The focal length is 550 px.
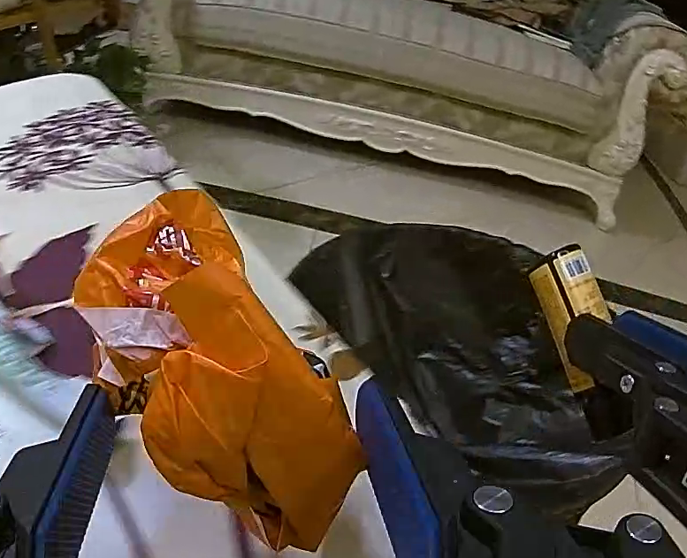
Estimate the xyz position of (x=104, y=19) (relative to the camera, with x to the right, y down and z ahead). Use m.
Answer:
(-1.163, -1.329, 2.332)

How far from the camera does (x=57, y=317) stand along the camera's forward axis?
201 mm

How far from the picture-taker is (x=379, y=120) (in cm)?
156.5

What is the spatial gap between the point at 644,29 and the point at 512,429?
1.534 m

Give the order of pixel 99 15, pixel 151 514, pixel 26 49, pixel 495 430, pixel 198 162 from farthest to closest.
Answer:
pixel 99 15 → pixel 198 162 → pixel 26 49 → pixel 495 430 → pixel 151 514

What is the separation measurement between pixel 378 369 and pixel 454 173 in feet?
4.656

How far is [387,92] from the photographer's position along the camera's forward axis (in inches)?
59.55

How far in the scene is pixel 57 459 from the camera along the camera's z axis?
81 mm

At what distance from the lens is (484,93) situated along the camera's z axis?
4.742 ft

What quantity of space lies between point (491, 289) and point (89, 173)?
33.4 centimetres

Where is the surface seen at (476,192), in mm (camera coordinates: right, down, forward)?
(426, -267, 1674)

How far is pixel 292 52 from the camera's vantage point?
1.430 meters

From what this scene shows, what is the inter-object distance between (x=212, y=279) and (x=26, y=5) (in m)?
1.269

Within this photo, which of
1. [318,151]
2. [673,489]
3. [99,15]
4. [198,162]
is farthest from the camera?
[99,15]

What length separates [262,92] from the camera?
153.8cm

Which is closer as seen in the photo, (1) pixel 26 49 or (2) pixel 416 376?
(2) pixel 416 376

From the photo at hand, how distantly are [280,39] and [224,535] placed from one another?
4.806 ft

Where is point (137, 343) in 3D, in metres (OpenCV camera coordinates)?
(-0.042, 0.014, 0.105)

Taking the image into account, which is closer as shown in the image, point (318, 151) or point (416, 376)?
point (416, 376)

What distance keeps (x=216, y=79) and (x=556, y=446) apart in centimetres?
148.9

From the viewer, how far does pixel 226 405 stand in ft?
0.323

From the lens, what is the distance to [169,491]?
0.159 meters

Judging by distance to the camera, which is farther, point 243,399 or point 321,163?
point 321,163
